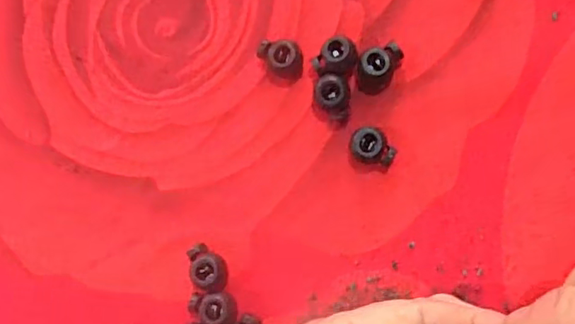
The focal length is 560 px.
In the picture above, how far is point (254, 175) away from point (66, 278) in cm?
9.5

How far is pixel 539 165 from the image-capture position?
22.1 centimetres

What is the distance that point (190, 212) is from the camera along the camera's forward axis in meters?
0.249

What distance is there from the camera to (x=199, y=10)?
10.08 inches

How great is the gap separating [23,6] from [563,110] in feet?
0.794

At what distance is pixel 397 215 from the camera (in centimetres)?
23.4

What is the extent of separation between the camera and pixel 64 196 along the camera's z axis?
0.845ft

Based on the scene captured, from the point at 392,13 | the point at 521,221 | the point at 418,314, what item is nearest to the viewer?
the point at 418,314

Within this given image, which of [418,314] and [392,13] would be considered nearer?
[418,314]

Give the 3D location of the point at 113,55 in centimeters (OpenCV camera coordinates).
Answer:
(-7.7, -4.7, 25.9)

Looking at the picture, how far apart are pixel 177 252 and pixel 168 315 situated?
2.7 centimetres

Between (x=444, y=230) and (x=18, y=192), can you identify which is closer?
(x=444, y=230)

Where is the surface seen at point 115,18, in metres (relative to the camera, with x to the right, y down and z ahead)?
(-0.077, -0.064, 0.262)

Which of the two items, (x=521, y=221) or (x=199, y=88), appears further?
(x=199, y=88)

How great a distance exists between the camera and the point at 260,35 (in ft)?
0.824

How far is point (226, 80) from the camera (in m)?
0.252

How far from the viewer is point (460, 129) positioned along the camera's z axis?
9.02 inches

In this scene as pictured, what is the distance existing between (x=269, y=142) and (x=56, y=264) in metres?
0.108

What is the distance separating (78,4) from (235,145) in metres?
0.098

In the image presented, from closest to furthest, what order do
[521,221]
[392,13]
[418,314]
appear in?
[418,314] → [521,221] → [392,13]

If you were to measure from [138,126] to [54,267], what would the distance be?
72 mm

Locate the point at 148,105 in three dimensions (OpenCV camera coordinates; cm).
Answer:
(-6.1, -2.5, 25.5)

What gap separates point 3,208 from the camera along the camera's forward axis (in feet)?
0.857
